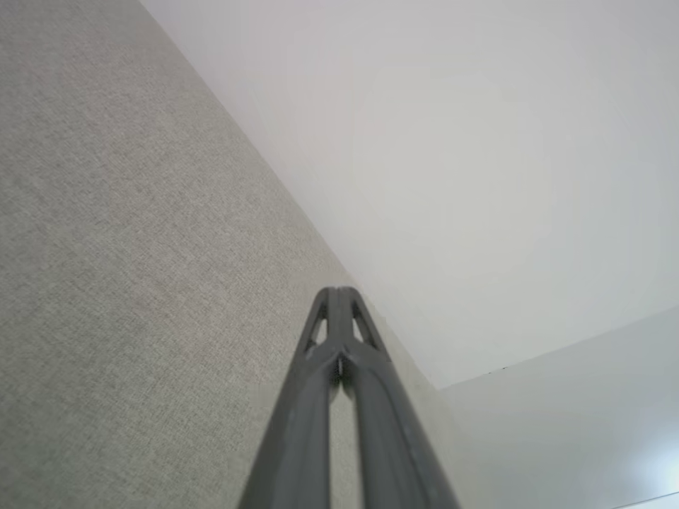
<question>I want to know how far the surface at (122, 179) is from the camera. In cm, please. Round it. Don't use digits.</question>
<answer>Twenty-two centimetres</answer>
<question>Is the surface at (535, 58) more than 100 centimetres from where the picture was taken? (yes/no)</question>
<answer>No</answer>
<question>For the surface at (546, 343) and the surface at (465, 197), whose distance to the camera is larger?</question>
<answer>The surface at (546, 343)</answer>
